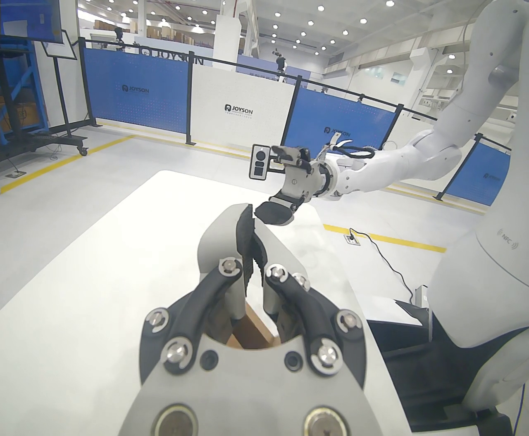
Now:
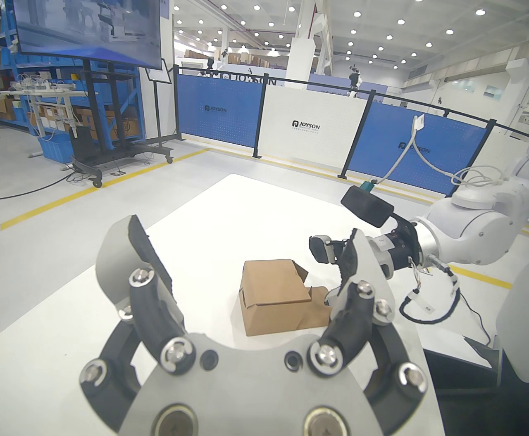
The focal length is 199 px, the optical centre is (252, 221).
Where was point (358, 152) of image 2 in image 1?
[290, 136]
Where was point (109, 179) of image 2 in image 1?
[5, 183]
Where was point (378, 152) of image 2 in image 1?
[307, 137]
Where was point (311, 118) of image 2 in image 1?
[243, 102]
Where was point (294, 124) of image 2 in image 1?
[227, 108]
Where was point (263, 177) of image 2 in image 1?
[199, 166]
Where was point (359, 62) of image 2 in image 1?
[283, 47]
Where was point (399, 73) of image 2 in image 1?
[319, 59]
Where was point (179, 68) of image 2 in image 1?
[87, 42]
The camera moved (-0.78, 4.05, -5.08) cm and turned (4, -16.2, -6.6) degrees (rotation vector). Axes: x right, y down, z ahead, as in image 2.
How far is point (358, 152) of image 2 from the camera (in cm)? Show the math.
In image 1: (290, 136)
Lens distortion: small
With the camera's turn undone = (290, 136) rotated by (-4, 16.2, 6.6) degrees = (361, 153)
Parallax in x = 361 - 358 = 3 px, too small to triangulate
Depth by eye ≈ 275.3 cm
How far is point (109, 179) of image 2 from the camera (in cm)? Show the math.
In image 1: (5, 183)
Lens distortion: too large to triangulate
Depth by eye ≈ 197.1 cm
